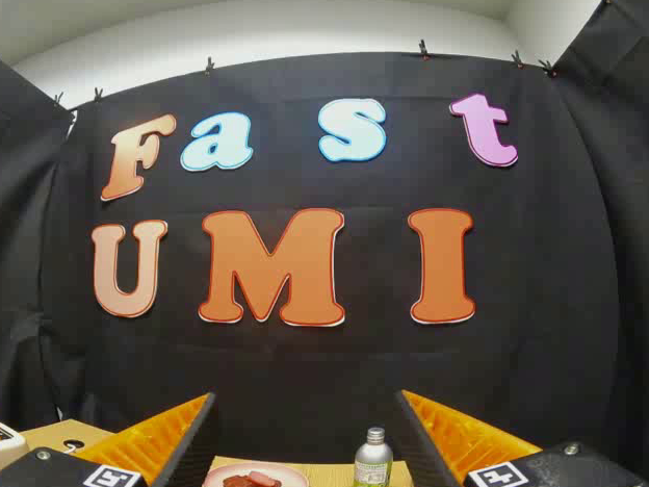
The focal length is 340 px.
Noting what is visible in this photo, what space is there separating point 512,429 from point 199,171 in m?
1.178

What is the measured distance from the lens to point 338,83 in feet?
3.285

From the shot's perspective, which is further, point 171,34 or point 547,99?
point 171,34

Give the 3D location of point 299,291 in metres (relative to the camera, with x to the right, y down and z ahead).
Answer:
(-0.059, 0.128, 0.782)

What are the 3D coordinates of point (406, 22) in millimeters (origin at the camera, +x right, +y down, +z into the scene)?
(390, -1185, 1237)

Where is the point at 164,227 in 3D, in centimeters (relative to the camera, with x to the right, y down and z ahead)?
(-45.3, -5.7, 89.7)

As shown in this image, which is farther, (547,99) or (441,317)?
(547,99)

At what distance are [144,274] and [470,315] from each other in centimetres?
86.8

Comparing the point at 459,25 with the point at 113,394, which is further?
the point at 459,25

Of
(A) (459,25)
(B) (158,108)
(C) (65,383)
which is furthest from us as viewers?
(A) (459,25)

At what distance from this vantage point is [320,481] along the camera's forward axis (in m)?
0.503

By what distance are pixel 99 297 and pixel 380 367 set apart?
85.5 cm

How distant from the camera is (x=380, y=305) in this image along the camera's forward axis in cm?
75.4

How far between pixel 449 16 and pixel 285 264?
162.2 centimetres

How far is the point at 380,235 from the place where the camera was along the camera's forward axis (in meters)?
0.806

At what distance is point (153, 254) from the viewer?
0.880 metres

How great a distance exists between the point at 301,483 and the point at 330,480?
0.067 meters

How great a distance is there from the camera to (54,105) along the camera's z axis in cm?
105.5

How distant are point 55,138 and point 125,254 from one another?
80.7cm

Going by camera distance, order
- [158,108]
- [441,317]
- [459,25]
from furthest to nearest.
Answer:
[459,25] > [158,108] > [441,317]

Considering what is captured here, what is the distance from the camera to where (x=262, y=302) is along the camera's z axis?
0.786 m

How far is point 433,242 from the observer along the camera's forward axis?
0.790m

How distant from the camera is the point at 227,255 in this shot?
836mm
